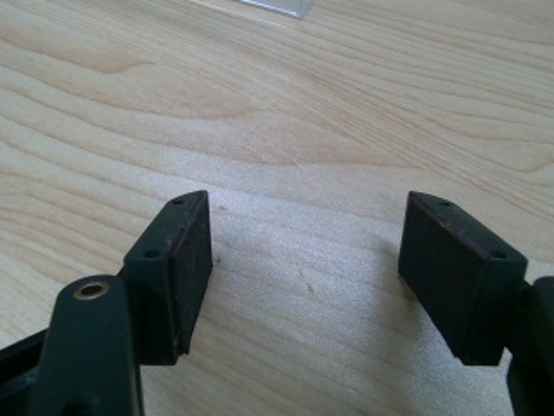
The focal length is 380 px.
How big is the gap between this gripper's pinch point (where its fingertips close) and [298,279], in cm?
1.5

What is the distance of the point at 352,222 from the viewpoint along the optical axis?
116 millimetres

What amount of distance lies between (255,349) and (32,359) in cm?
5.1

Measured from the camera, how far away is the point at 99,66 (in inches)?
5.85

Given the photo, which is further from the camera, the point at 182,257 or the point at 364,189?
the point at 364,189

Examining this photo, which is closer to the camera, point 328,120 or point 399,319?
point 399,319

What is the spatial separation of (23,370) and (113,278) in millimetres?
20

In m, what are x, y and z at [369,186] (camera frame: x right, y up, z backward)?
(0.030, 0.007, -0.123)

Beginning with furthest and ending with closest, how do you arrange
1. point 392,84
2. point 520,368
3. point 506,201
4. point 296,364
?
point 392,84
point 506,201
point 296,364
point 520,368

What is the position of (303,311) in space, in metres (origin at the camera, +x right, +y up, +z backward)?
(0.007, -0.028, -0.103)

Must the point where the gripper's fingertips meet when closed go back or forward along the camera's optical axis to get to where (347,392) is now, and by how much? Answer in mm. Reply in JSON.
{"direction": "back", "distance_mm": 19}

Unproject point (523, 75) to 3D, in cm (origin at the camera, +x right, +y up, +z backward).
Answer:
(9.7, 5.2, -14.7)

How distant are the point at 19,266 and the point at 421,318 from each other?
115mm

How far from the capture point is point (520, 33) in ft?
0.521

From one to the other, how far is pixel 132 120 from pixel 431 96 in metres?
0.111

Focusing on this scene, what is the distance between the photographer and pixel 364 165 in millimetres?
126

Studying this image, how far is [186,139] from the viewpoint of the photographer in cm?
13.1

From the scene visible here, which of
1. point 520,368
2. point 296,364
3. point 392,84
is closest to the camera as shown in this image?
point 520,368

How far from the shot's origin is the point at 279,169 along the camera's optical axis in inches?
4.95

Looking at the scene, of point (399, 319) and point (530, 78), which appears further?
point (530, 78)

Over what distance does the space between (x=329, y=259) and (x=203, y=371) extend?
46mm

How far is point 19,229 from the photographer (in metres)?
0.115

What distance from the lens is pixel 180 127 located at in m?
0.134

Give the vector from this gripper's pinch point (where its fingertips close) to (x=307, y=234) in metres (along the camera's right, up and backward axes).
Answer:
(0.001, -0.002, -0.002)

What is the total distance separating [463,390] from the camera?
0.093m

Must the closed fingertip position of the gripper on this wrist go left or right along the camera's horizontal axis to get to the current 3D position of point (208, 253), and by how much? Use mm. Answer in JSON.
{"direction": "left", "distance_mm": 28}

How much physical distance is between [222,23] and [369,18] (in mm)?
64
